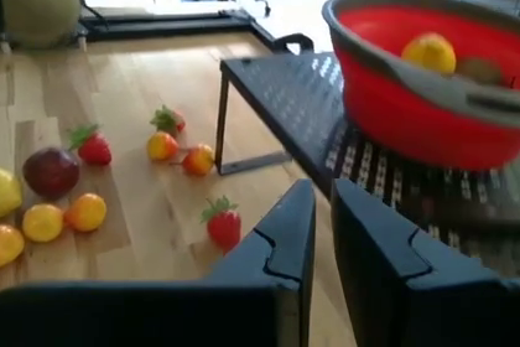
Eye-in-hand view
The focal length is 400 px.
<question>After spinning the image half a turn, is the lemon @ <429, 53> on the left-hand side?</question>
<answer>yes</answer>
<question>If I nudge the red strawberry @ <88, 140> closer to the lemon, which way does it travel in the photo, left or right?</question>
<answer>right</answer>
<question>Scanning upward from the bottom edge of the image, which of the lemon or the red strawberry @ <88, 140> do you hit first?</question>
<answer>the red strawberry</answer>
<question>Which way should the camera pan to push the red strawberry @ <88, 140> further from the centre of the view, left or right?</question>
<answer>right</answer>
